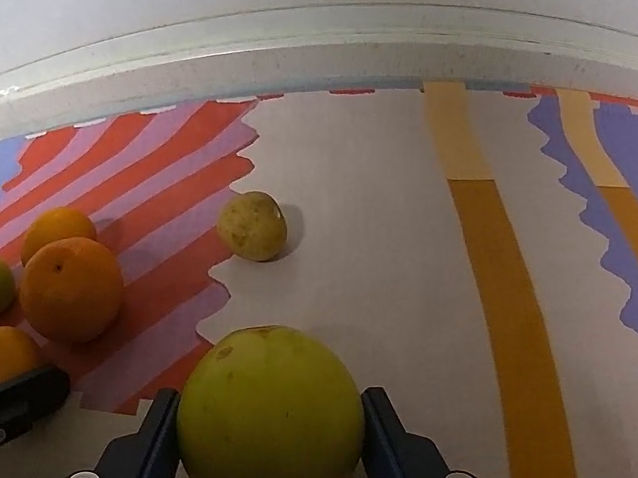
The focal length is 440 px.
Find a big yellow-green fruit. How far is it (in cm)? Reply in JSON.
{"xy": [270, 421], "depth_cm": 9.3}
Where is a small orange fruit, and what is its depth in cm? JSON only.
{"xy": [70, 295], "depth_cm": 14.9}
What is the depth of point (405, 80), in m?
0.236
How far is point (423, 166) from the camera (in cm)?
20.8
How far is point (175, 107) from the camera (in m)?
0.263
